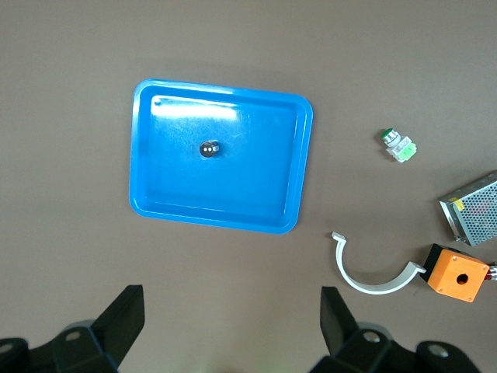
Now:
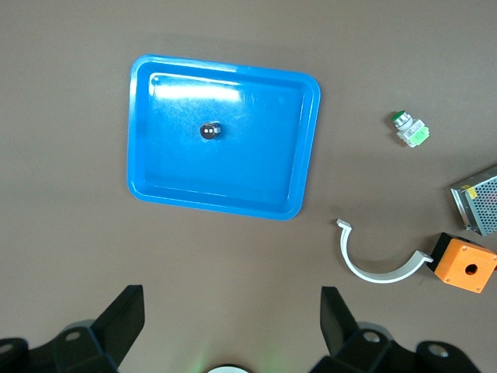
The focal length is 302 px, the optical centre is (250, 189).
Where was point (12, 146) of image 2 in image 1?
[18, 166]
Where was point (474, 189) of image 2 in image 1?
[461, 201]
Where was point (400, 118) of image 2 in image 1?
[388, 135]
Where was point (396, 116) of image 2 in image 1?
[385, 134]
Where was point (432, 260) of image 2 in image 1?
[424, 271]
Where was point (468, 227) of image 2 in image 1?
[458, 238]
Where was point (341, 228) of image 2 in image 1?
[336, 241]
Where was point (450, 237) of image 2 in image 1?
[441, 248]
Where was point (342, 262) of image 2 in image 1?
[337, 274]
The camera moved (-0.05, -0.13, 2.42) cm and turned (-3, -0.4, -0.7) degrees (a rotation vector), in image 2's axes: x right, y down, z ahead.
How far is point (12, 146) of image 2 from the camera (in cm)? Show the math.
In image 1: (18, 166)
Lens distortion: small
Corrected for the turn = (18, 166) rotated by (3, 0.4, 0.7) degrees = (20, 147)
Disparity in x = 20 - 12 = 8 px, too small to triangulate
Depth by eye ≈ 59.5 cm
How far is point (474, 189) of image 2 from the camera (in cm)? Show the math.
In image 1: (461, 201)
Lens distortion: small
Corrected for the turn = (461, 201) rotated by (3, 0.4, 0.7) degrees = (464, 188)
Disparity in x = 464 - 474 = -10 px
Pixels from centre = 464 - 250 = 214 px
Depth = (focal length · move right - pixels from centre · move ahead) / disparity = (302 · (-0.05) - 214 · 2.42) / (-10) = (-15.1 - 517.88) / (-10) = -532.98 / (-10) = 53.3 cm
